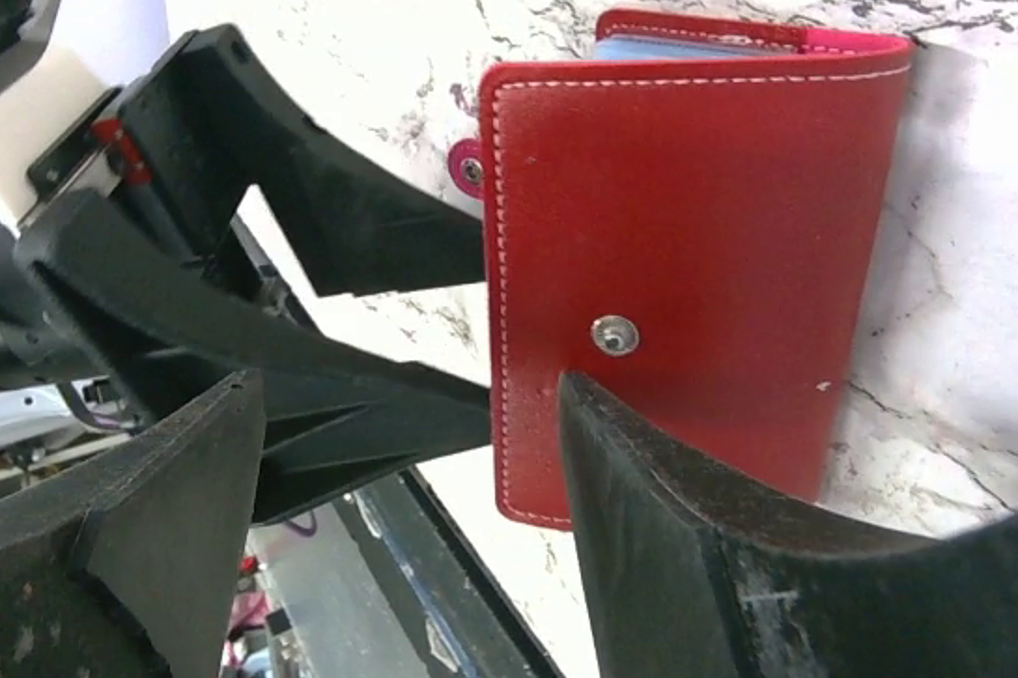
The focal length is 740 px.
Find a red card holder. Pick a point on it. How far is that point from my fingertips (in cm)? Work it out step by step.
Where the fingertips would meet: pixel (408, 385), depth ≈ 14.9 cm
Red card holder: pixel (682, 204), depth ≈ 12.7 cm
Ahead = object depth − fingertip depth = 12.7 − 14.9 = -2.2 cm
Right of the fingertips ≈ 4.8 cm
Down from the fingertips ≈ -3.4 cm
Straight-line distance = √(ahead² + right² + down²) = √((-2.2)² + 4.8² + (-3.4)²) = 6.3 cm
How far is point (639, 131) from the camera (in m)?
0.123
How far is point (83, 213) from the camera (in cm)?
15.2
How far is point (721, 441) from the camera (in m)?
0.147
